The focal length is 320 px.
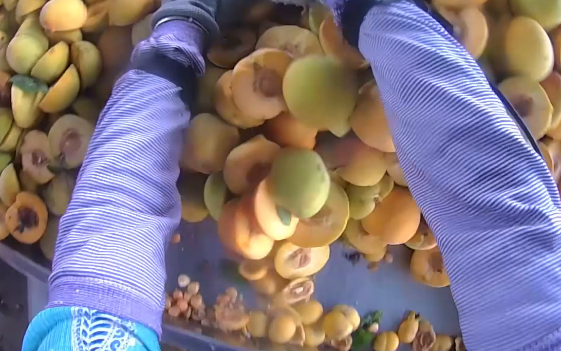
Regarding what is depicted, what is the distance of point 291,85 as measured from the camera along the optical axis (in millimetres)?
252

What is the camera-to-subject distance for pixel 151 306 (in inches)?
6.26

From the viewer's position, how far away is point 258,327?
1.090 ft

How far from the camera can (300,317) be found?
339 millimetres

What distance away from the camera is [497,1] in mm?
234

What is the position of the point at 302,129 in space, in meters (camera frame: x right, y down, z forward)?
(0.020, -0.043, 0.295)

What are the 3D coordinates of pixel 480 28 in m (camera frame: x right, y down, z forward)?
(0.175, -0.123, 0.209)

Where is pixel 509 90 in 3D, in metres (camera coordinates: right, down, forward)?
(0.208, -0.072, 0.222)

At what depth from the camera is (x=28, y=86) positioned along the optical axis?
28.8 cm

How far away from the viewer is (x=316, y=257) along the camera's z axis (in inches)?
13.38

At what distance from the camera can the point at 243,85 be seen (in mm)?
262

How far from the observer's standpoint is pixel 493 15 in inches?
9.21

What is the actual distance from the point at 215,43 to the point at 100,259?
0.277 metres
